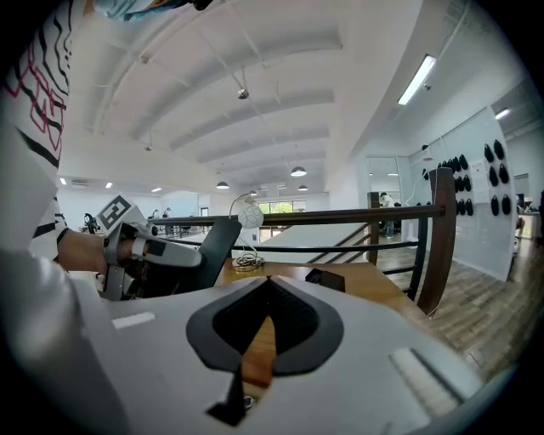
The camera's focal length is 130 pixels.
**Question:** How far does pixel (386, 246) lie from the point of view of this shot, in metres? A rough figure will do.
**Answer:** 0.6 m.

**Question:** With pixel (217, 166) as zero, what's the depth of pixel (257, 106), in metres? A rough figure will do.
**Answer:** -2.8 m.

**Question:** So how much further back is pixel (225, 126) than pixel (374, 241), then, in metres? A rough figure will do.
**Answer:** 1.4 m.

